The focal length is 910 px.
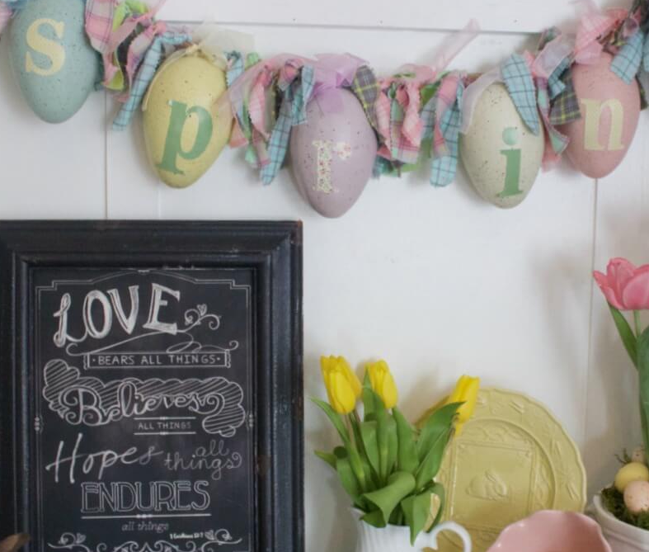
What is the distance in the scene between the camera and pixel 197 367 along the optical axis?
109 cm

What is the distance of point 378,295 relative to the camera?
112 centimetres

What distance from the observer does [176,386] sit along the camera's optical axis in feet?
3.57

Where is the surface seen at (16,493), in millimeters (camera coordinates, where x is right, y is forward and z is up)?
(-356, 1073, -251)

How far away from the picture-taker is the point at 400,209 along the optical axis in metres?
1.11

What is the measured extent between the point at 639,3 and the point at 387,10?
29 centimetres

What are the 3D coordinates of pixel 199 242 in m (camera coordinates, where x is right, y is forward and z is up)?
(-0.15, 1.07, 0.04)

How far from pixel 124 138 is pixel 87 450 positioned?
370 mm

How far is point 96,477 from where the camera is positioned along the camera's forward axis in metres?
1.09

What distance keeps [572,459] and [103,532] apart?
561mm

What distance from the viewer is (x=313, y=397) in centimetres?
111

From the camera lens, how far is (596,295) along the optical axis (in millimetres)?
1130

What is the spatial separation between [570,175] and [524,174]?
0.11 m

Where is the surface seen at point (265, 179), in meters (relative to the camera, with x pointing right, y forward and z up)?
(-0.07, 1.07, 0.11)

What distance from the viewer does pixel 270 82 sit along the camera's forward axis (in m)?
1.04

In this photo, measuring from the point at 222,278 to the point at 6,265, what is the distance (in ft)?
0.81

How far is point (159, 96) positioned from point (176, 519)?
1.61 ft

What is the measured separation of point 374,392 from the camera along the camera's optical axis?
1033mm
